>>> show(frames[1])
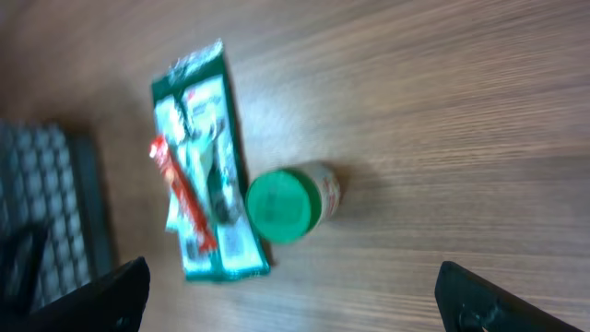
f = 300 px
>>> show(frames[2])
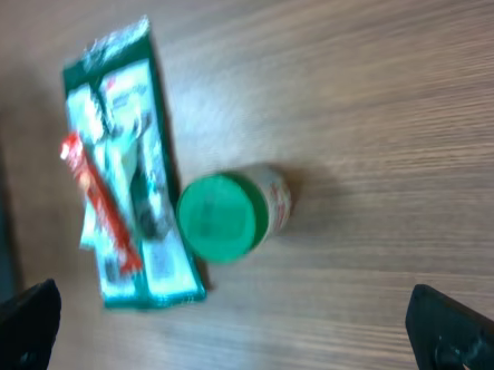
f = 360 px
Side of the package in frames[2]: left.
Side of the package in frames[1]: left.
